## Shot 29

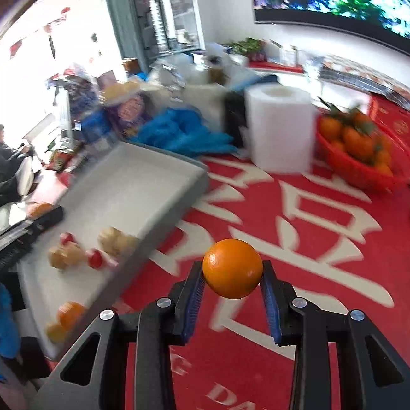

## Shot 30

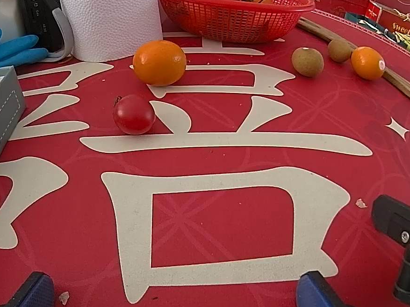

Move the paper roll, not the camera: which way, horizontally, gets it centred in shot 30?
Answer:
Right
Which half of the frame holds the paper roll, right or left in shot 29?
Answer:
Right
